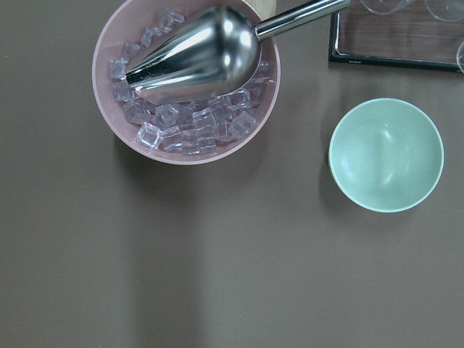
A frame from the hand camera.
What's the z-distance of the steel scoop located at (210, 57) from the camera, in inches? around 13.4 in
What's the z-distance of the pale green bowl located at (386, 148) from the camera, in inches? around 17.3 in
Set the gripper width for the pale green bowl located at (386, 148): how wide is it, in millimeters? around 135 mm
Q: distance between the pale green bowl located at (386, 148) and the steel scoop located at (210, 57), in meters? around 0.259 m
